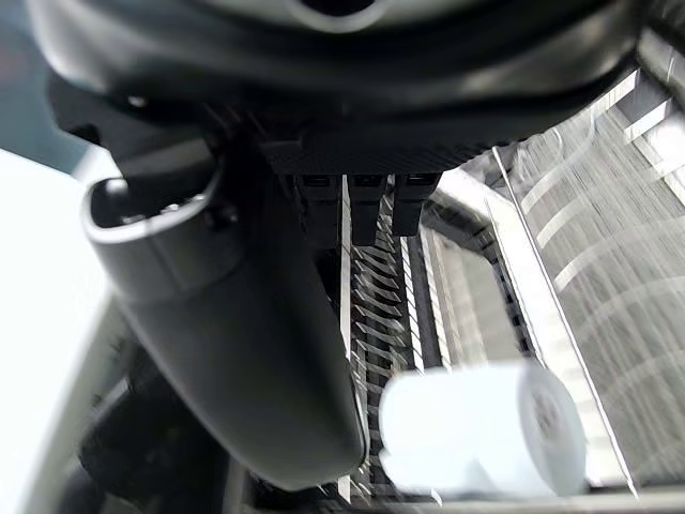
How far does the spot at (143, 31) lie from the point of view of this shot? [inches]
1.6 inches
How far does the spot at (171, 480) lie from the point of view of this shot? [inches]
8.6 inches
How far does the spot at (134, 490) lie from the point of view of this shot? [inches]
8.0 inches
How far does the spot at (335, 324) lie from the point of view of this shot? [inches]
3.1 inches
How far does the spot at (291, 282) lie from the point of view of this shot? [inches]
2.4 inches
How far does the spot at (223, 393) lie from the point of view of this shot? [inches]
2.4 inches
Any idea how far the spot at (223, 393) is from the spot at (134, 490)? [inches]
8.6 inches
